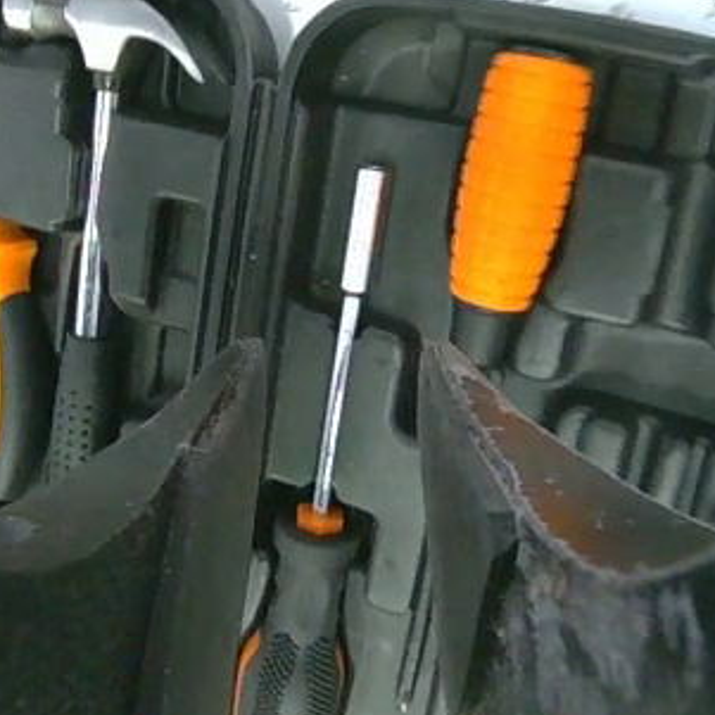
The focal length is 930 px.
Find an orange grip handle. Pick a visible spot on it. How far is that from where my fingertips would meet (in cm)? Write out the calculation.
Where the fingertips would meet: at (338, 364), depth ≈ 14.9 cm
Orange grip handle: at (533, 108), depth ≈ 21.9 cm
Ahead = object depth − fingertip depth = 21.9 − 14.9 = 7.0 cm
Right of the fingertips ≈ 4.5 cm
Down from the fingertips ≈ -5.2 cm
Total distance = √(ahead² + right² + down²) = √(7.0² + 4.5² + (-5.2)²) = 9.8 cm
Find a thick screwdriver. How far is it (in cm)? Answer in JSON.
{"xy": [295, 666], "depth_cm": 26.7}
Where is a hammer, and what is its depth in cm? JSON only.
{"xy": [100, 17], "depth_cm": 26.3}
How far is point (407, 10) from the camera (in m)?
0.232
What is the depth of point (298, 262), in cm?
24.9
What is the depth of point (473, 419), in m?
0.106
